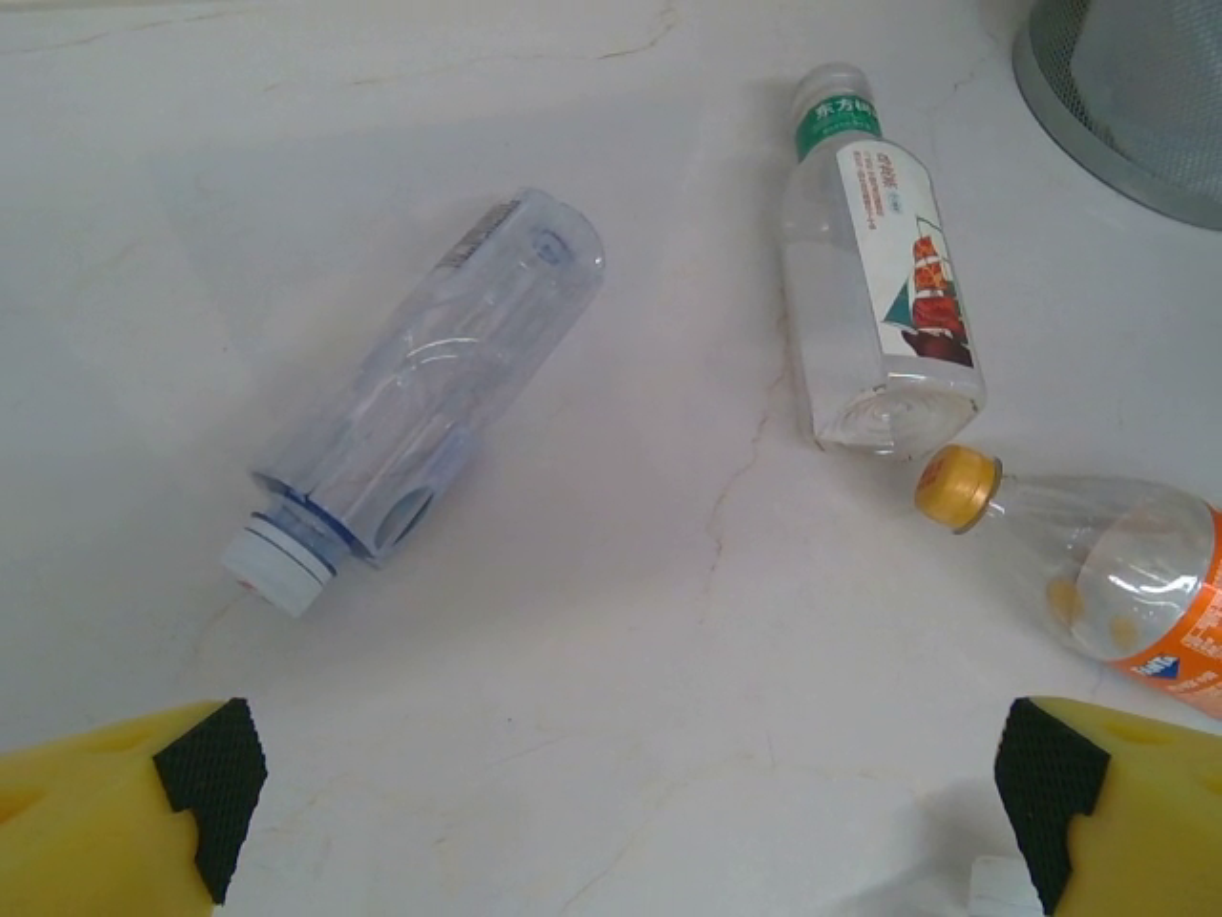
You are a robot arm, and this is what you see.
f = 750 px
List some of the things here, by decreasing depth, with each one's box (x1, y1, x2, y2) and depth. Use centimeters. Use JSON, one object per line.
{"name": "metal mesh basket", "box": [1014, 0, 1222, 229], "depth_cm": 39.6}
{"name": "clear plastic bottle", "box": [783, 63, 985, 458], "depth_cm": 26.7}
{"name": "clear plastic bottle", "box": [916, 445, 1222, 718], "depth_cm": 26.2}
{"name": "clear plastic bottle", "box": [223, 189, 603, 615], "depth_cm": 23.9}
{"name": "white plastic object", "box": [221, 516, 334, 617], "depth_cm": 22.7}

